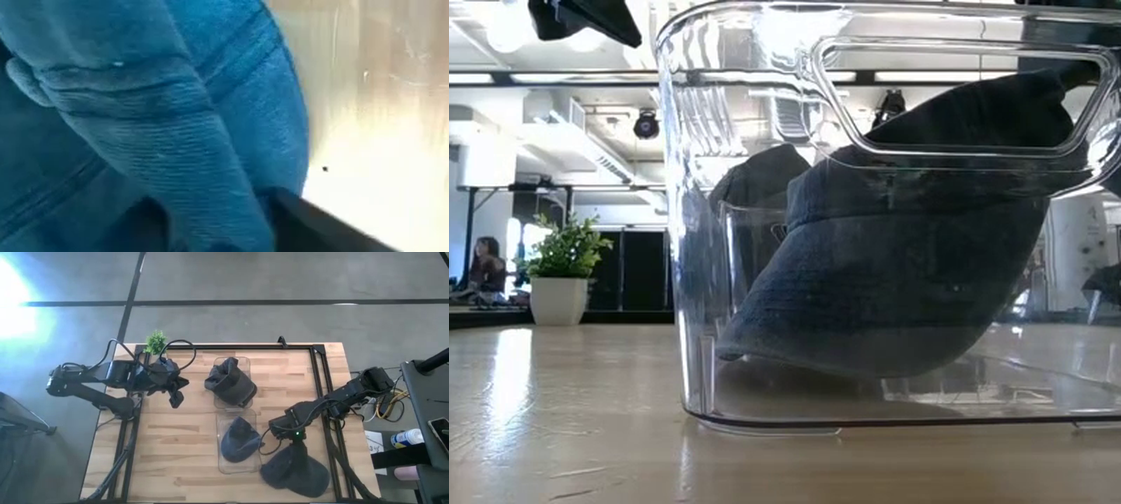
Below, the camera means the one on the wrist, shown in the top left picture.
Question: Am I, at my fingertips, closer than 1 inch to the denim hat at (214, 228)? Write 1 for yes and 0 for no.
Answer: 1

